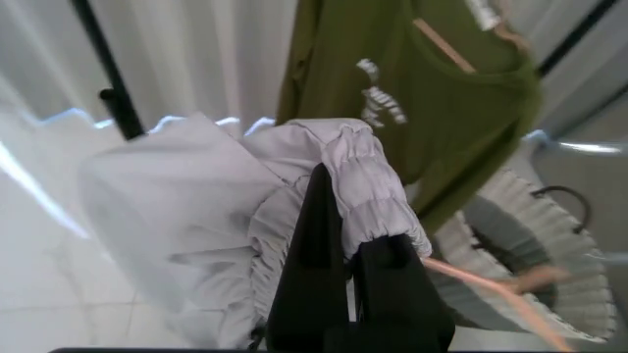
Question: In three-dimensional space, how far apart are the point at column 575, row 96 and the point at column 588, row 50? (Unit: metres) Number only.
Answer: 0.287

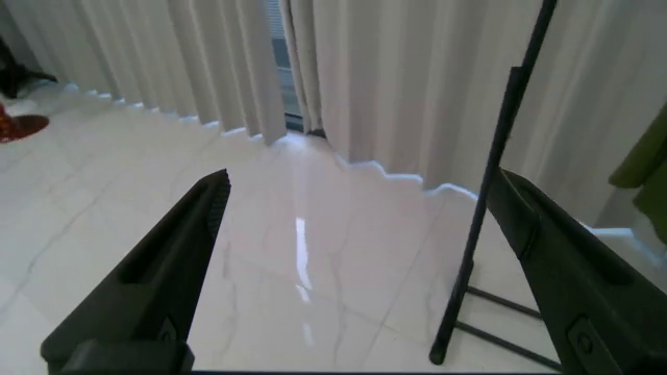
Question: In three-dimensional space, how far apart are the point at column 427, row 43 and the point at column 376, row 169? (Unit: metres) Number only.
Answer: 0.614

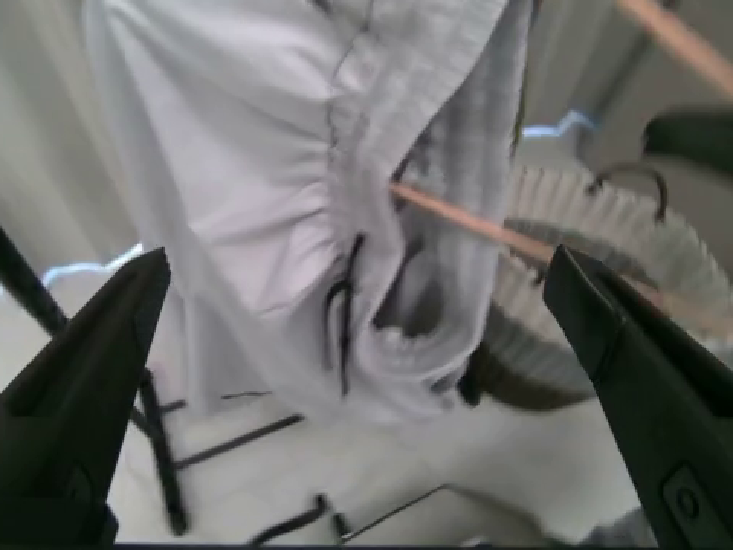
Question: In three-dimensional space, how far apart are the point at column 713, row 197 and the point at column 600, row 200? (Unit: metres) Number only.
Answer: 0.670

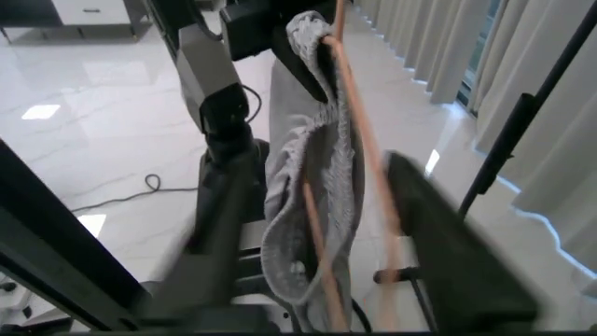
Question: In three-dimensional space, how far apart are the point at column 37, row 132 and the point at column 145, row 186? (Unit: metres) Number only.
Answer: 1.002

